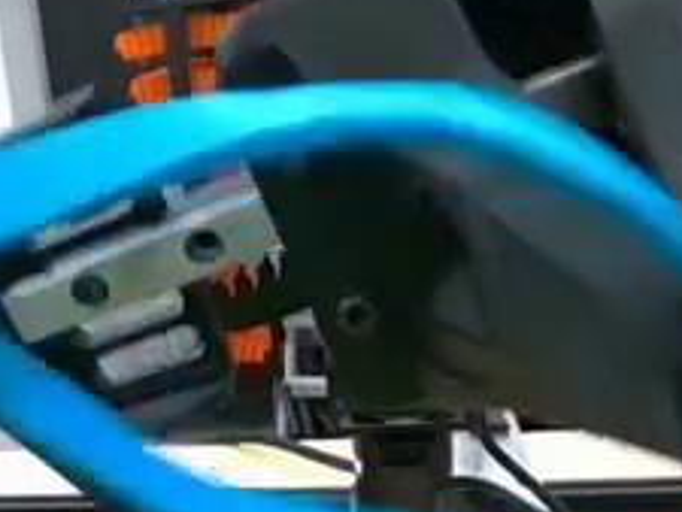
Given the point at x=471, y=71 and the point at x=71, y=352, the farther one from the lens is the point at x=71, y=352.
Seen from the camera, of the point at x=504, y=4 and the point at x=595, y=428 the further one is the point at x=504, y=4.
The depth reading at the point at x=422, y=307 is 0.139 metres.
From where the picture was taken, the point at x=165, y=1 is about 2.408 metres away.
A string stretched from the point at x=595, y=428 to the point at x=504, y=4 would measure 0.065 metres.
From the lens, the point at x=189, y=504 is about 0.071 metres away.
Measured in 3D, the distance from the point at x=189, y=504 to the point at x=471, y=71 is 0.070 metres.
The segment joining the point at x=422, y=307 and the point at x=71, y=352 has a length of 0.065 metres.
